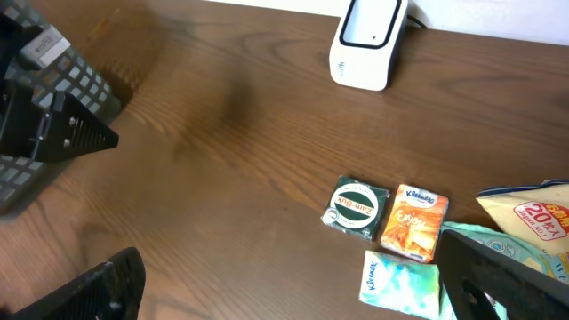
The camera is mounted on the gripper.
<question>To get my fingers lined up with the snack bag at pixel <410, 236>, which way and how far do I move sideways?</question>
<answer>13.5 cm to the right</answer>
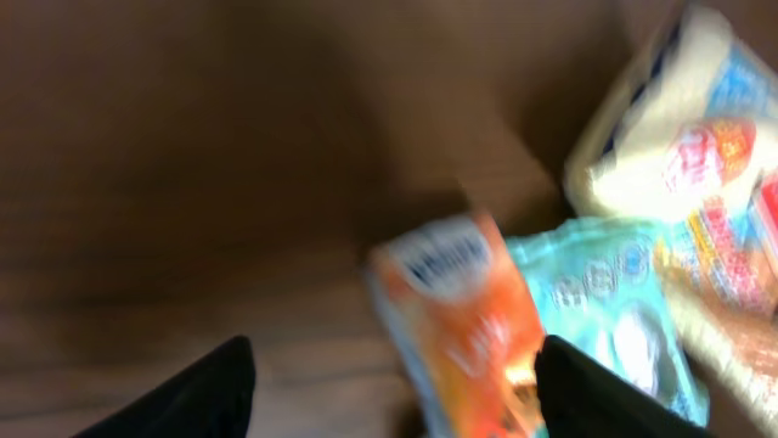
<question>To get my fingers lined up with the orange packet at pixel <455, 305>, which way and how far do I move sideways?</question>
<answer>2.1 cm to the right</answer>
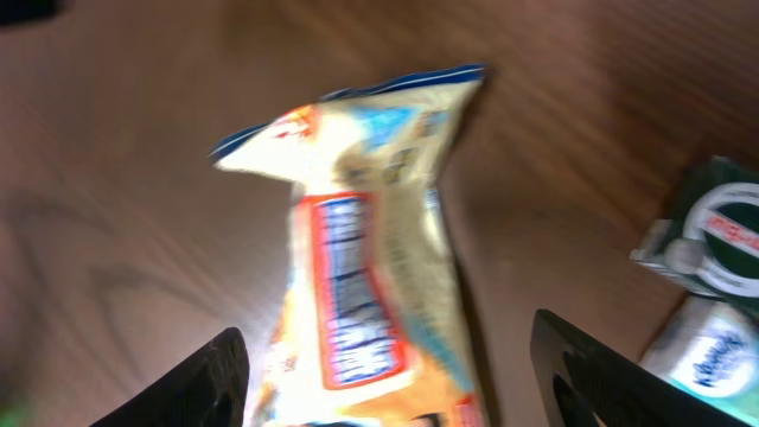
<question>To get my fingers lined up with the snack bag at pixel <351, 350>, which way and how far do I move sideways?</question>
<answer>1.0 cm to the left</answer>
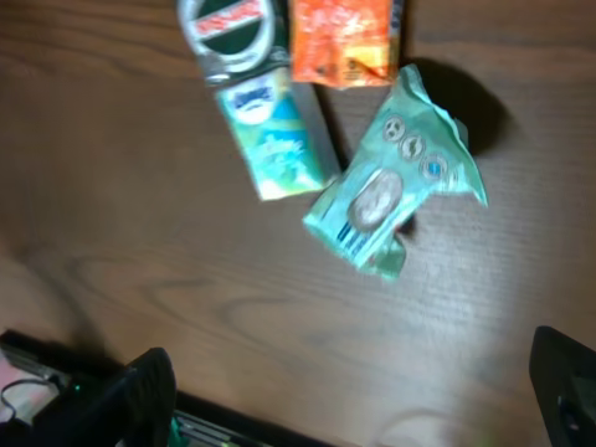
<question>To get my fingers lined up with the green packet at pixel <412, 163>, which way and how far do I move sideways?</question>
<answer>3.7 cm to the right</answer>
